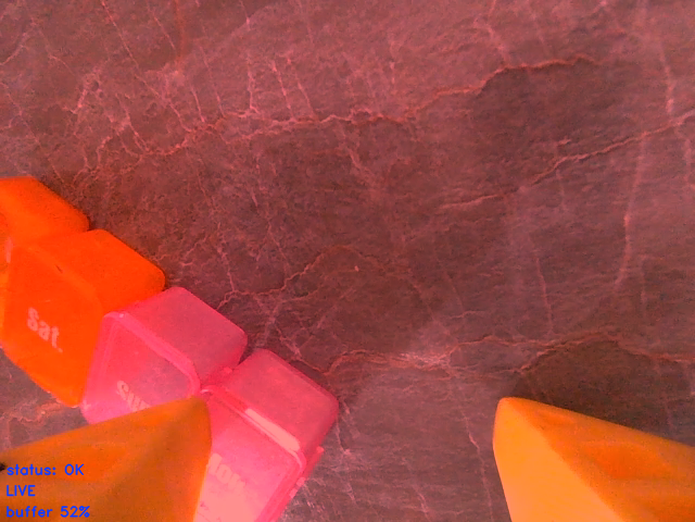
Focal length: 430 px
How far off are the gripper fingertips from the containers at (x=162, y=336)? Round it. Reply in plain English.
It's 5cm.

